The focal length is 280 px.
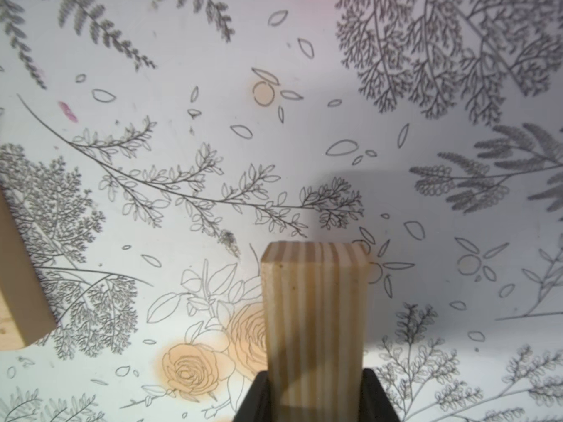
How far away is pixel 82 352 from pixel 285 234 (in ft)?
0.371

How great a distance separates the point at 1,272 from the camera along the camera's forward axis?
4.75 inches

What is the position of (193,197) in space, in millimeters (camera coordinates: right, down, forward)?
(-34, -4, 114)

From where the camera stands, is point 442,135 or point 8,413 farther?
point 8,413

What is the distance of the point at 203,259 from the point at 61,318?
7.6cm

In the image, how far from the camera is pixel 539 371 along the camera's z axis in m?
0.100

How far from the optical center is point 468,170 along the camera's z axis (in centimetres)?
9.2

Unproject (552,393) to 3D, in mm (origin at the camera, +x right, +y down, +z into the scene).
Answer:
(113, 71, 101)

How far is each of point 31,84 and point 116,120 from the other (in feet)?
0.108

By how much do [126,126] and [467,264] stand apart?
13.7cm

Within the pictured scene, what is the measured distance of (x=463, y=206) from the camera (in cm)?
9.5

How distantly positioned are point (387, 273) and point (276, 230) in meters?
0.046

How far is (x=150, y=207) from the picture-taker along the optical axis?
118 mm

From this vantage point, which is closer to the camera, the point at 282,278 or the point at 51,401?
the point at 282,278

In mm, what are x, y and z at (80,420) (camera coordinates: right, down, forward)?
(-102, 100, 149)

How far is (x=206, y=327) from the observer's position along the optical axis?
124 mm

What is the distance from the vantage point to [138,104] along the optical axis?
0.361 feet

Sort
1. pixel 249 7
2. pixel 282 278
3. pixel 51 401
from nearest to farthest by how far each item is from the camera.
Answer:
1. pixel 282 278
2. pixel 249 7
3. pixel 51 401

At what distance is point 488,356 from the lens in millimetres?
103

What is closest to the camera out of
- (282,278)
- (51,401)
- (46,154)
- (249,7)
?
(282,278)

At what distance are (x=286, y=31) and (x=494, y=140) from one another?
7.8cm

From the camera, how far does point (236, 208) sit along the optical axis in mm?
111

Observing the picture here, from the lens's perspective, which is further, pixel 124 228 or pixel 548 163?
pixel 124 228
